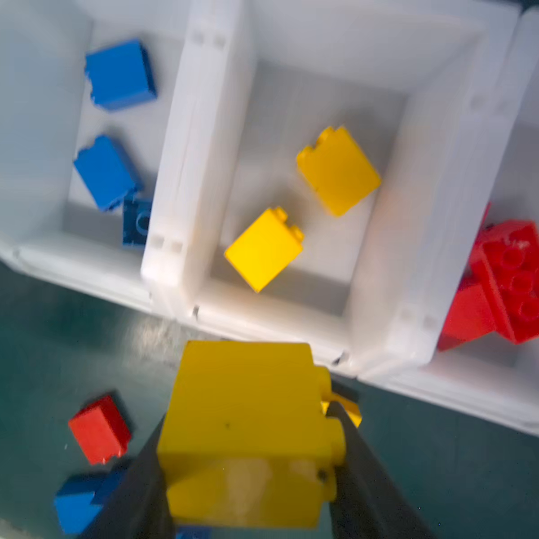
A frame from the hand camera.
Q1. Of the two, the red lego at pixel (99, 427) and the yellow lego at pixel (335, 167), which one is farther back?
A1. red lego

Q2. I'd like to know the width of the yellow brick at pixel (266, 248). (Unit: centimeters) Just the number.
A2. 4.0

Q3. How distant is the yellow lego at pixel (335, 167) from the red lego at pixel (99, 427) (centimeters)? Just the number.
A3. 25.1

